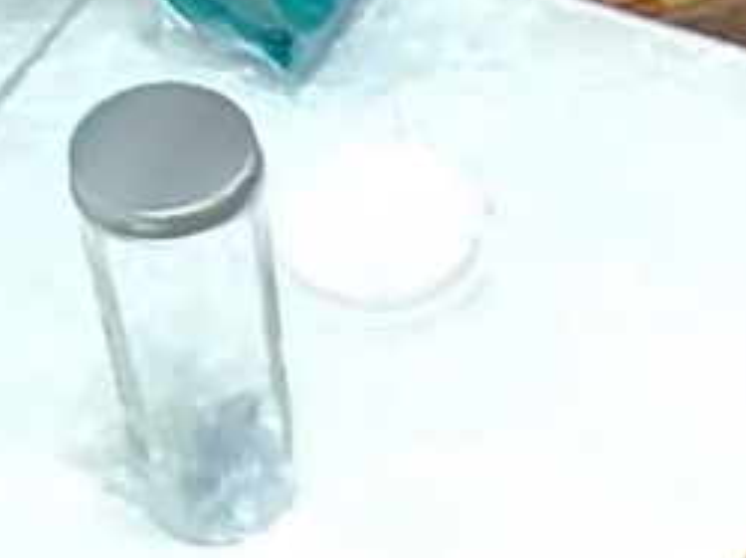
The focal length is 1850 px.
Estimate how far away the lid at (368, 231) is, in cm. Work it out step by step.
Endpoints: (273, 231), (486, 231)
Physical span ≈ 8.0 cm
Apparent span = 486 − 273 = 213 px
Depth = focal length × physical span ÷ apparent span = 1850 × 8.0 ÷ 213 = 69.5 cm
